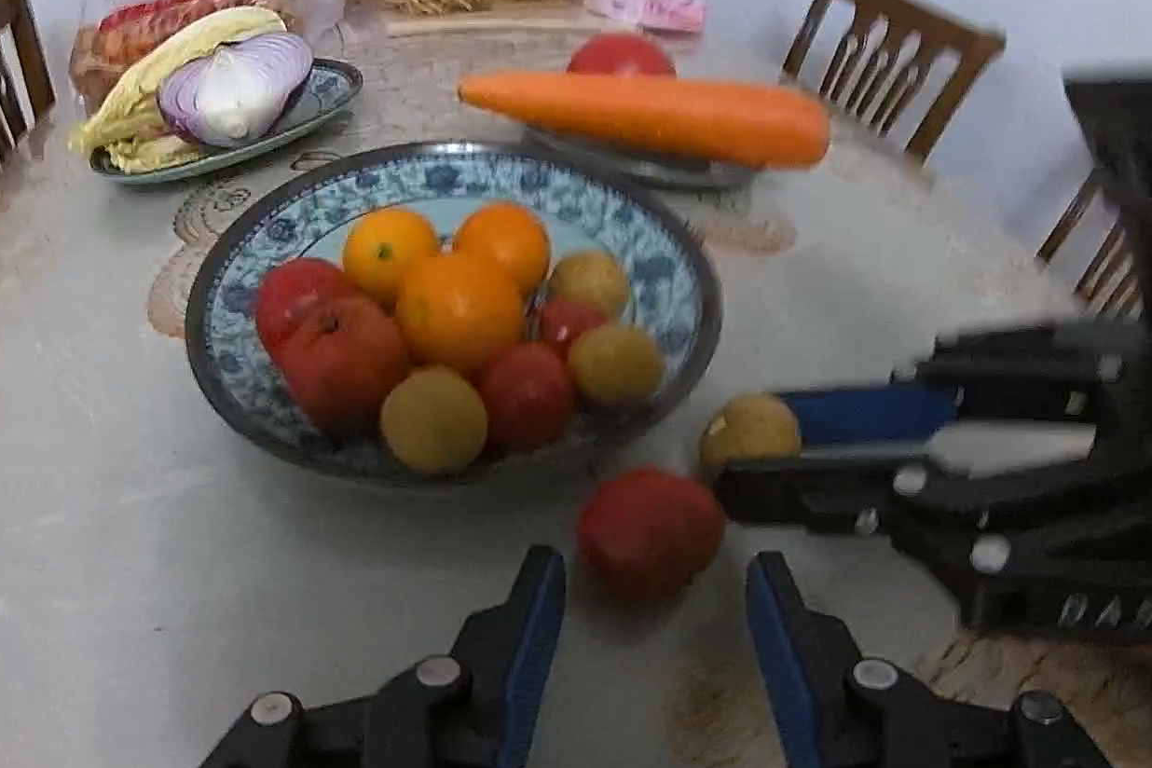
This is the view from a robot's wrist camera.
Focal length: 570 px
Could you tell me the width of the red tomato? (in cm) Digits only.
=> 3.1
